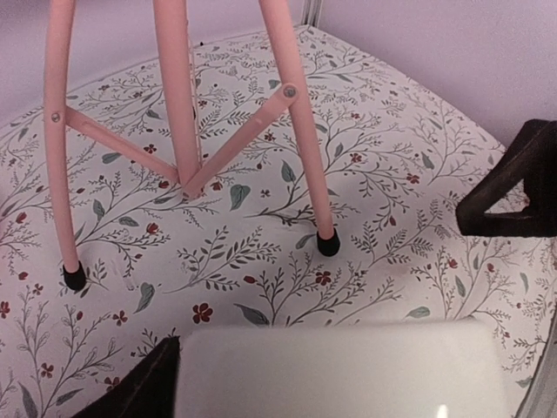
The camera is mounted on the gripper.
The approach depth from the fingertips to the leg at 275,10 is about 9 centimeters.
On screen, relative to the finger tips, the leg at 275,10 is higher.
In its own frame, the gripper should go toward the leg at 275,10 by 0 centimeters left and 12 centimeters up.
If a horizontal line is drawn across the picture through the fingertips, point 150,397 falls below it.
